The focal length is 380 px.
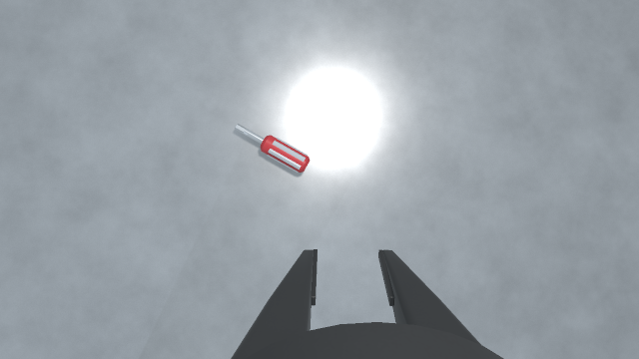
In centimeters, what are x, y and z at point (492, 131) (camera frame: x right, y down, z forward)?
(19.0, -5.3, 41.8)

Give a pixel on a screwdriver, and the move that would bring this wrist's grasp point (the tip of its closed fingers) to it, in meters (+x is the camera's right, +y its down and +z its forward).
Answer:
(279, 150), offset (-0.053, -0.063, 0.201)

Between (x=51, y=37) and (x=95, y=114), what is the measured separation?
8.9 centimetres

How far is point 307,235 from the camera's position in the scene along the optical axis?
1.290 ft

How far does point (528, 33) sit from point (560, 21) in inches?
1.64

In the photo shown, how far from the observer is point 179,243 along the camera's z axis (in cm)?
38.1

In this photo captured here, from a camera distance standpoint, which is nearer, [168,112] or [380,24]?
[168,112]

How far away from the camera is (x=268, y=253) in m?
0.389

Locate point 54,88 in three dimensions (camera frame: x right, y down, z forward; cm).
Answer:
(-26.3, -9.1, 37.9)

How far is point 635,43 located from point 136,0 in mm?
555

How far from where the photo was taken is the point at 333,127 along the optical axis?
40.2 cm

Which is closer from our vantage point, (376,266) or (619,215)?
(376,266)

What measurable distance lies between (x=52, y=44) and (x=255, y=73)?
0.202 m

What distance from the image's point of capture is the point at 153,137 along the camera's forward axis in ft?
1.264

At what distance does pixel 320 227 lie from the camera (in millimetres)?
395

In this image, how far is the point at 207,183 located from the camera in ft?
1.270

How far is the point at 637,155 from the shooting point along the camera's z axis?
0.432 metres
